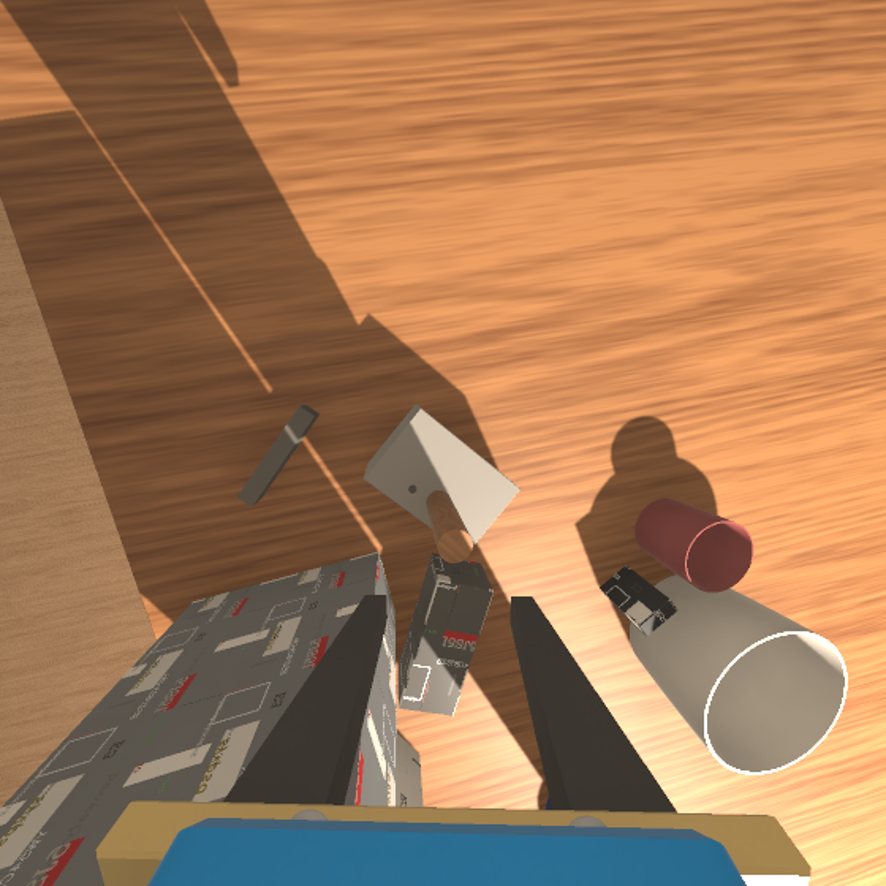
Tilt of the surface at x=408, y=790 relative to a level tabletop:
90 deg
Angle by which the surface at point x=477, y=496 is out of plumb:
90 deg
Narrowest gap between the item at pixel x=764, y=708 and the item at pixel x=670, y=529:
17 mm
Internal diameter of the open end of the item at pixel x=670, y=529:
52 mm
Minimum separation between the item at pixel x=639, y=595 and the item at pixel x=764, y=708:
19 mm
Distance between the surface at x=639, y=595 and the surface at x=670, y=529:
57 mm
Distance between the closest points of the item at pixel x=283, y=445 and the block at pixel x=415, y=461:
48 mm
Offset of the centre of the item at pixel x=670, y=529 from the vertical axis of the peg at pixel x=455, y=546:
207 mm
